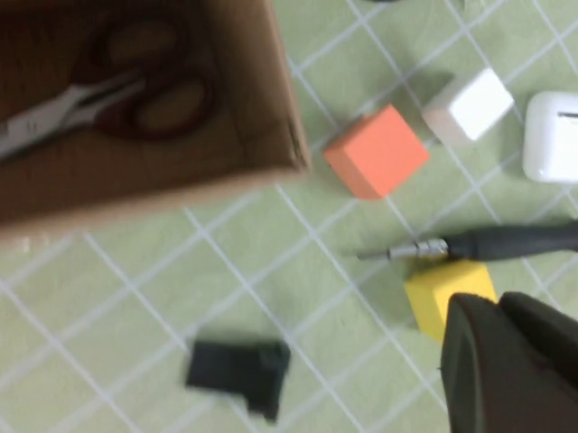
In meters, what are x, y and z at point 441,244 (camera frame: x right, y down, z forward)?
(0.090, 0.009, 0.319)

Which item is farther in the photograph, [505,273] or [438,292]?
[505,273]

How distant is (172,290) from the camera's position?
1.001 ft

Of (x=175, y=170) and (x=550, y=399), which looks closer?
(x=550, y=399)

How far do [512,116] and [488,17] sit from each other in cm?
6.1

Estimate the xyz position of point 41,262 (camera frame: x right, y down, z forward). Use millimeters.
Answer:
(-129, 18, 292)

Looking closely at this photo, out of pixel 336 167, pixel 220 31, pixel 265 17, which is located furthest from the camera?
pixel 336 167

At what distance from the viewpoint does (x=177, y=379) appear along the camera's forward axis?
0.309 metres

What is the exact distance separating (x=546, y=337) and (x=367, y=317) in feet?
0.781

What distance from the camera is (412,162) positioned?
28.8 centimetres

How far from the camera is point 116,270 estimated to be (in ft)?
0.980

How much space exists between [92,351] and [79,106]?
13.0cm

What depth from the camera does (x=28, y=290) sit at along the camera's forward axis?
0.291 metres

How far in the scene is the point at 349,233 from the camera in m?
0.322

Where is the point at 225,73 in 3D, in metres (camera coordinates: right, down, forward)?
(-0.031, -0.080, 0.284)

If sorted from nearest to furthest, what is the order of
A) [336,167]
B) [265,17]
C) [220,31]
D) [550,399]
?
[550,399]
[265,17]
[220,31]
[336,167]

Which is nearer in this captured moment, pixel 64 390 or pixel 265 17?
pixel 265 17

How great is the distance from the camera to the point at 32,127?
277 millimetres

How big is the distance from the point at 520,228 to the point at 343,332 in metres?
0.122

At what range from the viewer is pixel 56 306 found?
0.295m

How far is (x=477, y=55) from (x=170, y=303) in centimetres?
23.2

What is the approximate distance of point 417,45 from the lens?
0.323 metres

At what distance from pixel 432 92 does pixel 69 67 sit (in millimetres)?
202
